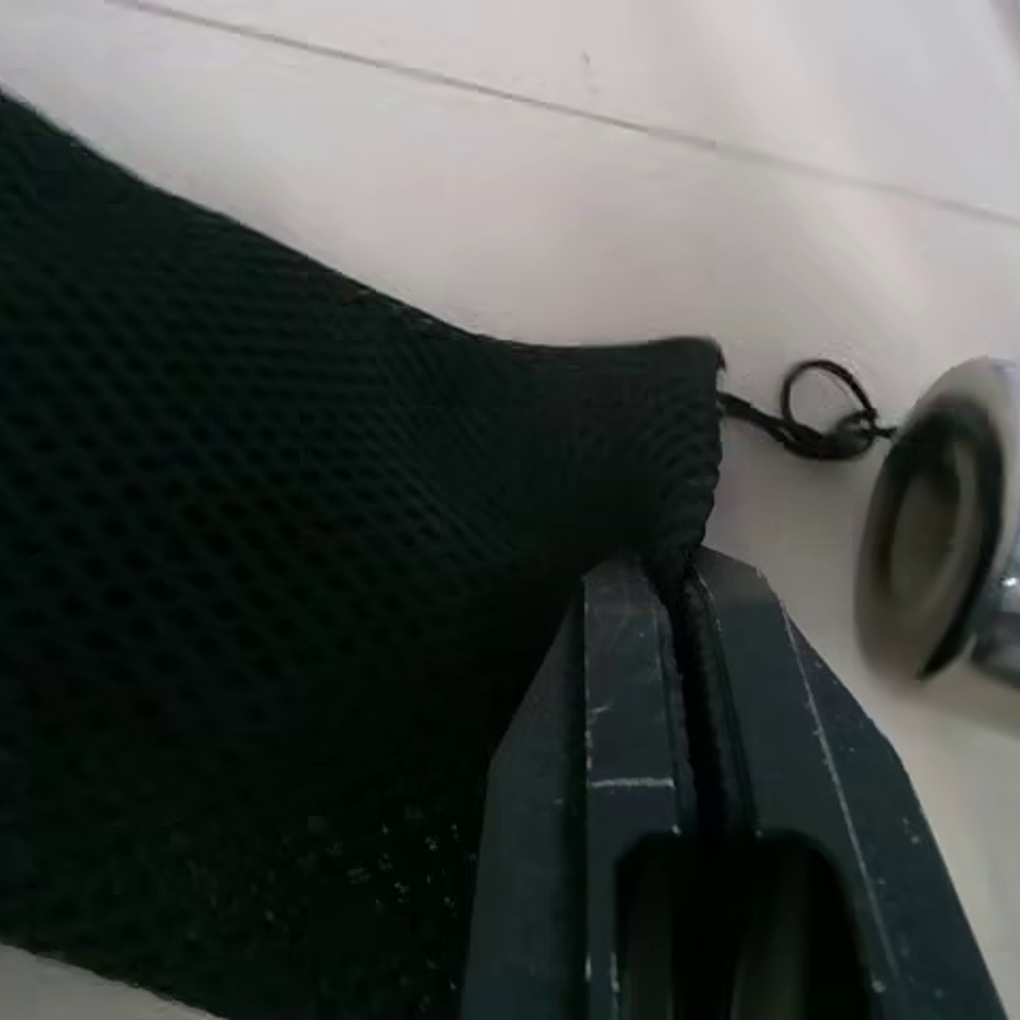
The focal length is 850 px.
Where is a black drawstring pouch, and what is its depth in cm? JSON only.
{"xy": [262, 619], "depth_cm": 8.5}
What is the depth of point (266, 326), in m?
0.104
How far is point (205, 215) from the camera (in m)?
0.109
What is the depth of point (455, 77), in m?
0.161
